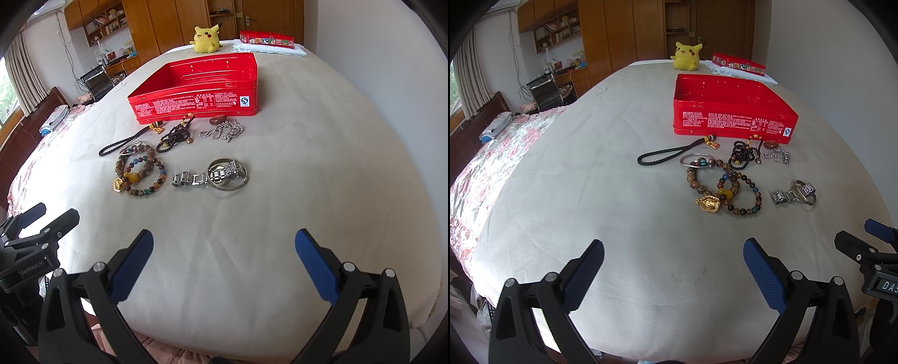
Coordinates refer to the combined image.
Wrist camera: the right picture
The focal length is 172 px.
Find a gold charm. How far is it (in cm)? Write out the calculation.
Pixel: (709, 204)
Opposite edges: (695, 201), (720, 205)
Size in the image = √((720 - 695)² + (205 - 201)²) = 25 px
Physical size ≈ 3.0 cm
Distance from the camera = focal length · physical size / size in the image = 172 · 3.0 / 25 = 20.6 cm
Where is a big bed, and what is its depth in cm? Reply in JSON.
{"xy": [590, 168], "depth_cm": 25.2}
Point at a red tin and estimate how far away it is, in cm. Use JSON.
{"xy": [730, 112], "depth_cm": 26.3}
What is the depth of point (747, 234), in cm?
17.8
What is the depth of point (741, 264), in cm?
15.6
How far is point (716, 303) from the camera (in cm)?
13.3
